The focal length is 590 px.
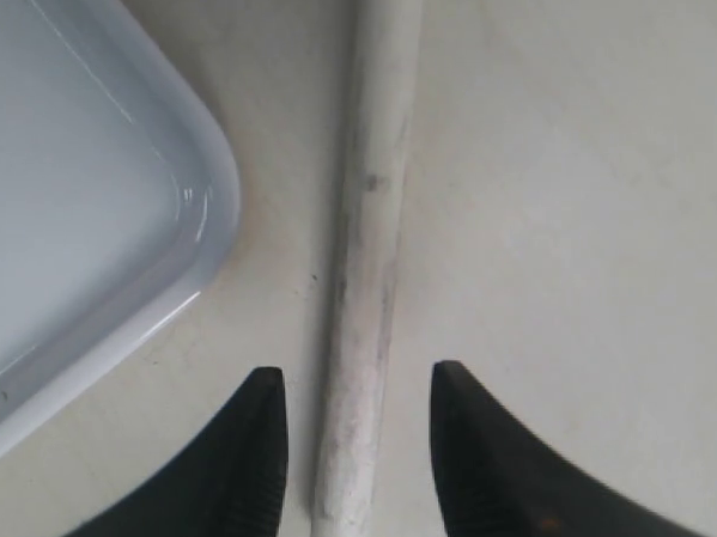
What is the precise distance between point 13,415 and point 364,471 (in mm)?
84

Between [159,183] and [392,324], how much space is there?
0.06m

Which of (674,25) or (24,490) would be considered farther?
(24,490)

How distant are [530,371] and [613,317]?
23mm

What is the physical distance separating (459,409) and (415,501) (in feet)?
0.20

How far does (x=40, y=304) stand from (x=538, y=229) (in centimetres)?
12.0

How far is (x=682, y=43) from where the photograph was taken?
13.0cm

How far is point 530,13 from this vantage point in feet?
0.43

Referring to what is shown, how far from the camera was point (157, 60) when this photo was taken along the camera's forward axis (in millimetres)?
129

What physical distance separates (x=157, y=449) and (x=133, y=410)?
11 millimetres

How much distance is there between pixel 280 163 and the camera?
0.453ft

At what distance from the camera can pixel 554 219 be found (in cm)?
13.7

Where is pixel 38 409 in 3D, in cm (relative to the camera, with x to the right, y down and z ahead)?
(-7.4, 3.3, 13.9)

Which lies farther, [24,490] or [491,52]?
[24,490]

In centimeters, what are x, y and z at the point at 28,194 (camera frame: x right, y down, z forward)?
(-7.8, -1.8, 13.9)

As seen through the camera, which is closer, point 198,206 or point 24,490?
point 198,206

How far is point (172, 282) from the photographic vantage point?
0.13 m

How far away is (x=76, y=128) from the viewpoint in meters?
0.14

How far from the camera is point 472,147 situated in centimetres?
13.6

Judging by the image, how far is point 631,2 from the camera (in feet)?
0.42

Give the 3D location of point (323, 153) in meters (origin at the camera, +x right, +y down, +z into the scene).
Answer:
(-0.008, -0.027, 0.138)
